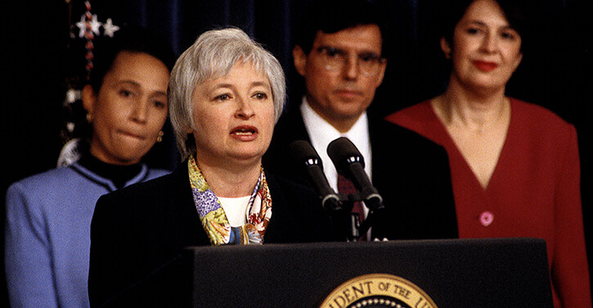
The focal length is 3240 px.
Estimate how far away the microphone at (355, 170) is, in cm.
506.0
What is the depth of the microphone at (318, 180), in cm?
505.1
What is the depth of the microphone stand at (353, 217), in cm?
503.2
